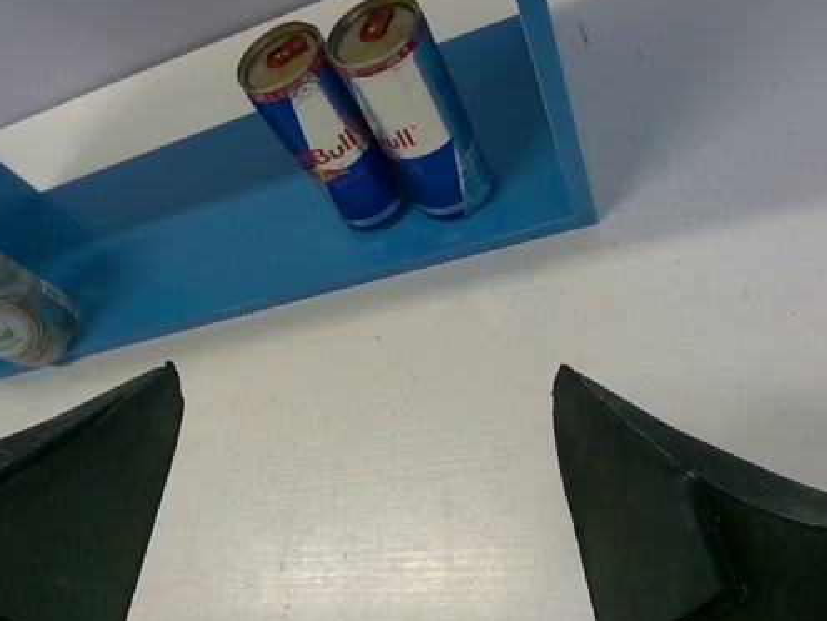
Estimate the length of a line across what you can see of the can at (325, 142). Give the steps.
True span ~ 13.2 cm
Opposite edges: (267, 34), (371, 228)
Apparent span = sqrt((371 - 267)**2 + (228 - 34)**2) = 220 px
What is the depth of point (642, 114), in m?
0.41
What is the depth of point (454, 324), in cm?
39.4
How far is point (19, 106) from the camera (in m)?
0.76
